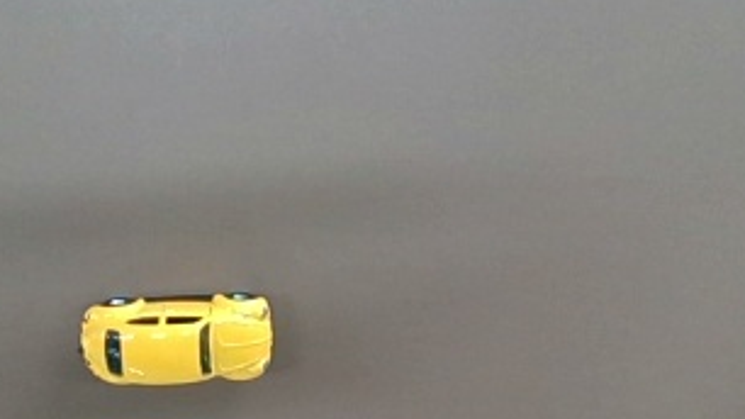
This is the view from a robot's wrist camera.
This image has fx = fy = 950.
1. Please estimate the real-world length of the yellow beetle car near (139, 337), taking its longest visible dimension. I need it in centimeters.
10.4 centimeters
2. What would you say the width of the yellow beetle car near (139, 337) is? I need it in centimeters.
4.8 centimeters
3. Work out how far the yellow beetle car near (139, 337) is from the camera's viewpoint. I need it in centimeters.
50.6 centimeters
